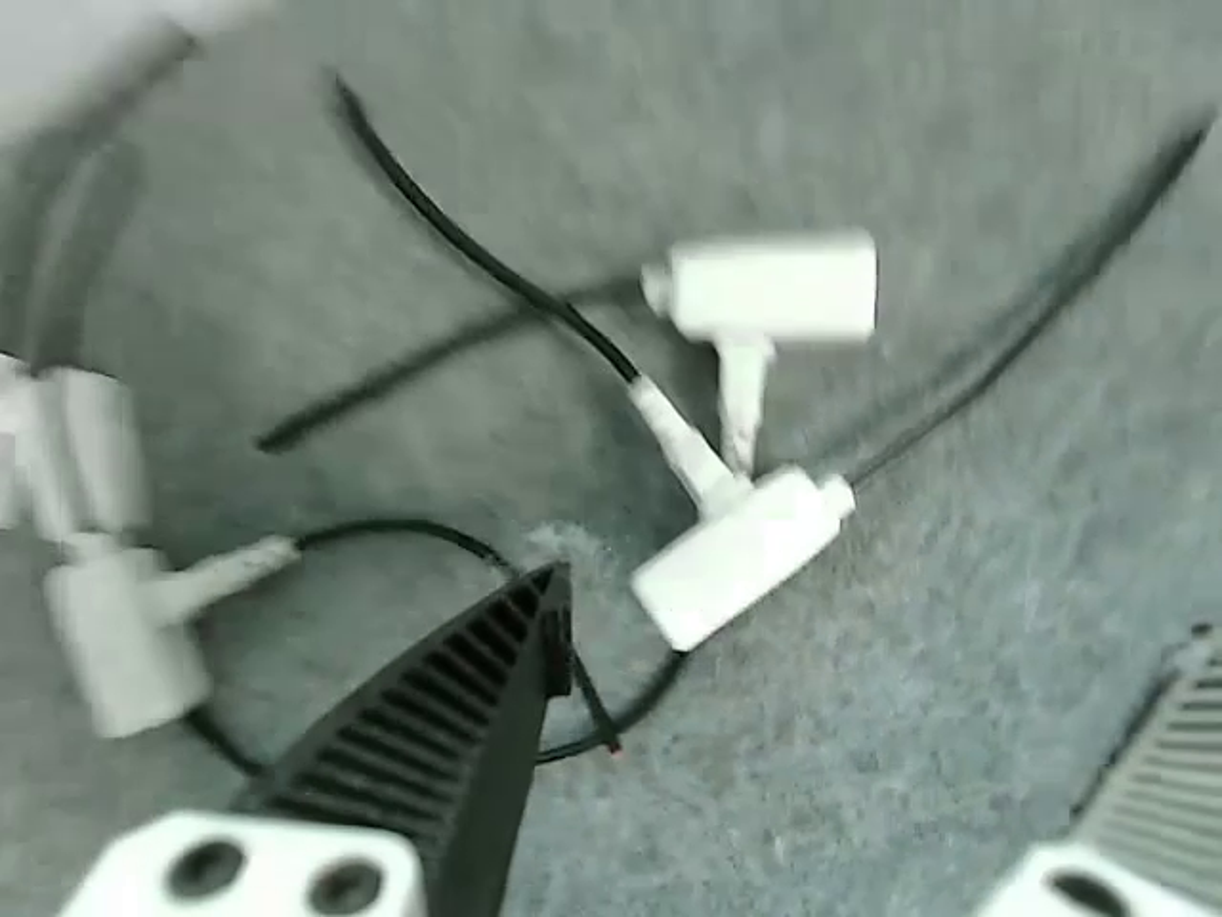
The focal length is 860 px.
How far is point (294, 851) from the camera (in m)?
0.073
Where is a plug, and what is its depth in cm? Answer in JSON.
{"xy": [749, 297], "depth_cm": 20.6}
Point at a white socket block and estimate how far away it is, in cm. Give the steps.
Pixel: (766, 535)
Edge pixels: (653, 618), (839, 478)
Size in the image = sqrt((839 - 653)**2 + (618 - 478)**2) = 233 px
Actual size ~ 5.6 cm
Depth = focal length * actual size / size in the image = 860 * 5.6 / 233 = 20.7 cm
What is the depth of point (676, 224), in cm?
24.0
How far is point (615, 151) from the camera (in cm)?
24.5
